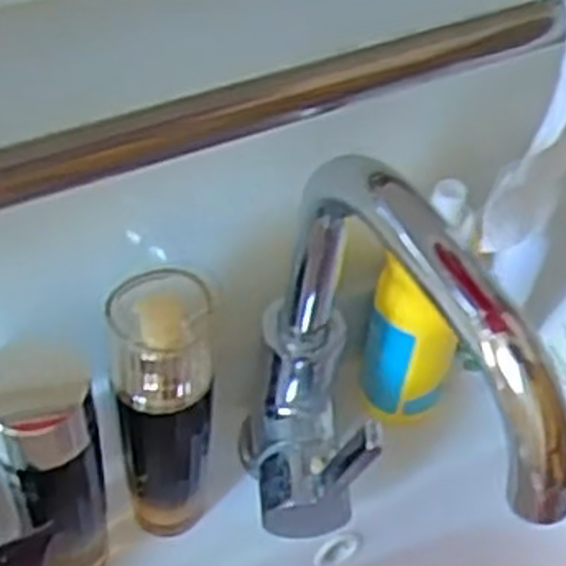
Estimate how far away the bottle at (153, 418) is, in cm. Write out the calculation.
Edge pixels: (156, 269), (165, 536)
True span ≈ 12.6 cm
Span in pixels = sqrt((165 - 156)^2 + (536 - 269)^2) = 267 px
Focal length ≈ 1000 px
Depth = focal length * true span / span in pixels = 1000 * 12.6 / 267 = 47.2 cm
